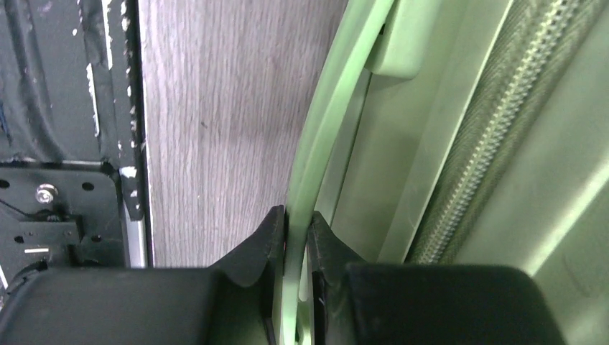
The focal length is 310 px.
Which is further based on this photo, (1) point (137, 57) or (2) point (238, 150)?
(2) point (238, 150)

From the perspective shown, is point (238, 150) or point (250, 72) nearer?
point (250, 72)

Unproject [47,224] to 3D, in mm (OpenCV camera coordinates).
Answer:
(-157, 30, 190)

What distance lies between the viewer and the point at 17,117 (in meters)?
0.16

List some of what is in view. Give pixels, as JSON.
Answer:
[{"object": "luggage", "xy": [459, 108]}]

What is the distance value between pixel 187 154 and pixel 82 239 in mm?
91

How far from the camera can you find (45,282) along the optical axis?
0.03 meters

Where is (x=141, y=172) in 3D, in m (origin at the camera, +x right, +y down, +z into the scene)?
(-0.101, -0.002, 0.196)

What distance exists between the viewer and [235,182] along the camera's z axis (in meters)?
0.21

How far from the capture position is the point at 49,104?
0.528 feet

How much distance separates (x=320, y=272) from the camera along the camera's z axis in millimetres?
74

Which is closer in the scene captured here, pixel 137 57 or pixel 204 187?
pixel 137 57

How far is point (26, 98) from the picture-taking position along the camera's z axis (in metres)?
0.16

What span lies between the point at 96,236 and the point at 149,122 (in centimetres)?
8.9

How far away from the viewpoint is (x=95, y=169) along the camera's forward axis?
18.0 cm

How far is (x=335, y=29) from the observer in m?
0.17

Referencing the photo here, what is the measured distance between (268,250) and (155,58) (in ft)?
0.42

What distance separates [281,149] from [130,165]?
0.09 meters
